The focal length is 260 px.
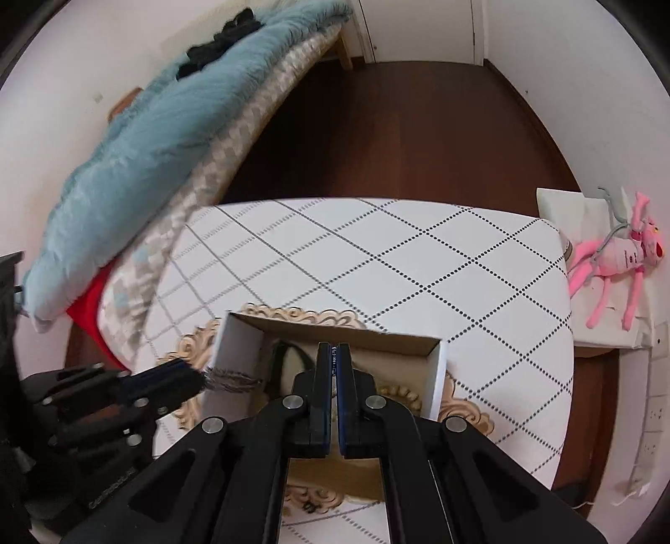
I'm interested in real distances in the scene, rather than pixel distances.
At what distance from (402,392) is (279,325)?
0.389 feet

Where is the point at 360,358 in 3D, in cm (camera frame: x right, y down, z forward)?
(2.5, 6.8, 23.1)

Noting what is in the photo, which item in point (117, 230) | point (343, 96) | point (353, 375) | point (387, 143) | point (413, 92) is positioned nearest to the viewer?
point (353, 375)

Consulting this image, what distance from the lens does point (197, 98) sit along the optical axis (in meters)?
0.387

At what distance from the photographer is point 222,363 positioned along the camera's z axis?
20.2 centimetres

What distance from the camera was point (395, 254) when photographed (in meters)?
0.266

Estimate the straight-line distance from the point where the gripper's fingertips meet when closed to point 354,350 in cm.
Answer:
11.0

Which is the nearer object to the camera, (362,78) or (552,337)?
(552,337)

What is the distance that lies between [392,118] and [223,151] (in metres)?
0.916

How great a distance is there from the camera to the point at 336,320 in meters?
0.254

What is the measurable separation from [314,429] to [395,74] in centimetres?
191.7

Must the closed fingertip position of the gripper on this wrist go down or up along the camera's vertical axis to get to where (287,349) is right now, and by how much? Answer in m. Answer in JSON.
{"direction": "down", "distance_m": 0.028}

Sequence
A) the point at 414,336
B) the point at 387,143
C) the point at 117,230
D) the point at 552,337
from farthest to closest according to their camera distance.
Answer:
the point at 387,143 > the point at 117,230 > the point at 552,337 > the point at 414,336

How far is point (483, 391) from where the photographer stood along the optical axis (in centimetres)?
19.1

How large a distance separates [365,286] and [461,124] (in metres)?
1.155

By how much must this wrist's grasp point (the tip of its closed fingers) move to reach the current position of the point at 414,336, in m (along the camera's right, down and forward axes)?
(0.052, -0.003, 0.032)

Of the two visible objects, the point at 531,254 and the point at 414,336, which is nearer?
the point at 414,336

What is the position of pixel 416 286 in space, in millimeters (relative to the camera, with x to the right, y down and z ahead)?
(82, 2, 247)

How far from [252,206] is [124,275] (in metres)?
0.271

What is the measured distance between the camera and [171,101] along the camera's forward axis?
0.369 m

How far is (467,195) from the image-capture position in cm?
78.4

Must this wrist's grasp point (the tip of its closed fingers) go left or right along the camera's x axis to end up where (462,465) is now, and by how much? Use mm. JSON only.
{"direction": "right", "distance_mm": 33}

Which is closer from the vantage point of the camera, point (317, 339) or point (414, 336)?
point (414, 336)

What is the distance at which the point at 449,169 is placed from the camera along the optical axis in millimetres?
843

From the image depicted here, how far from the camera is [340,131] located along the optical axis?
107.8cm

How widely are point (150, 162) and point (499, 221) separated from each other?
545 mm

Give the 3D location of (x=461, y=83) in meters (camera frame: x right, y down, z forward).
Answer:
(0.799, -1.252, 1.088)
